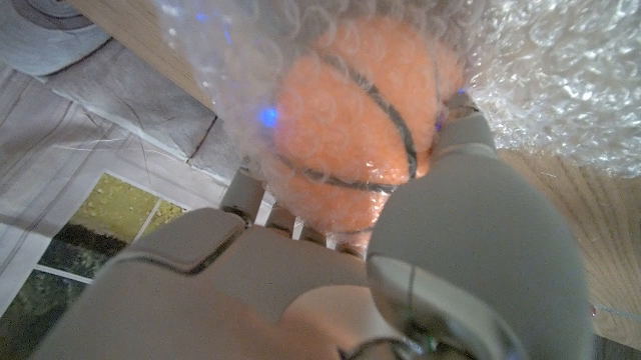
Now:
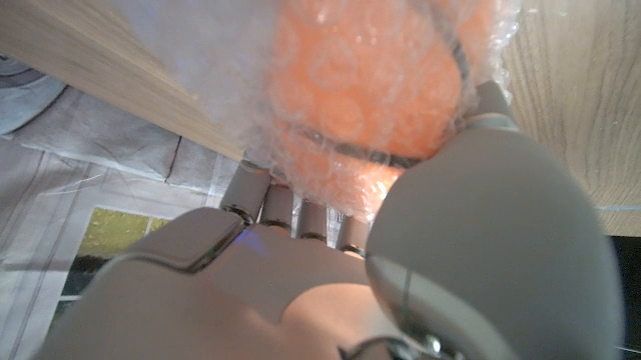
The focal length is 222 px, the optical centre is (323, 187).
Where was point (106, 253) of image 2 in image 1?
[101, 228]
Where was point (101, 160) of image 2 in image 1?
[126, 123]
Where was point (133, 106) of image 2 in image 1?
[166, 68]
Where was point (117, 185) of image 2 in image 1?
[134, 154]
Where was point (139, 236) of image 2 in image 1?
[142, 217]
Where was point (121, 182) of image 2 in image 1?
[139, 151]
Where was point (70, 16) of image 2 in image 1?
out of view
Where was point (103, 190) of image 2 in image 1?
[118, 156]
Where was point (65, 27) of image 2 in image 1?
out of view
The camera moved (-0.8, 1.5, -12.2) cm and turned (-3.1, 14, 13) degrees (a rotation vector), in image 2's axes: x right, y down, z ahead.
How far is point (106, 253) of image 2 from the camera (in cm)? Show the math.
Match in image 1: (101, 228)
Lens distortion: small
Without the rotation = (101, 228) rotated by (3.1, -14, -13) degrees = (-18, 300)
Shift in x = -18 − 106 = -124 px
Pixels from centre = -18 − 323 = -341 px
Depth = (focal length × move right − pixels from centre × move ahead) ÷ shift = (222 × (-0.8) − (-341) × (-12.2)) ÷ (-124) = (-177.6 − 4160.2) ÷ (-124) = -4337.8 ÷ (-124) = 35.0 cm
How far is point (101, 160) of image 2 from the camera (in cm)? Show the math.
Match in image 1: (126, 123)
Lens distortion: small
Without the rotation = (126, 123) rotated by (3.1, -14, -13) degrees = (-22, 156)
Shift in x = -22 − 101 = -123 px
Pixels from centre = -22 − 323 = -345 px
Depth = (focal length × move right − pixels from centre × move ahead) ÷ shift = (222 × (-0.8) − (-345) × (-12.2)) ÷ (-123) = (-177.6 − 4209) ÷ (-123) = -4386.6 ÷ (-123) = 35.7 cm
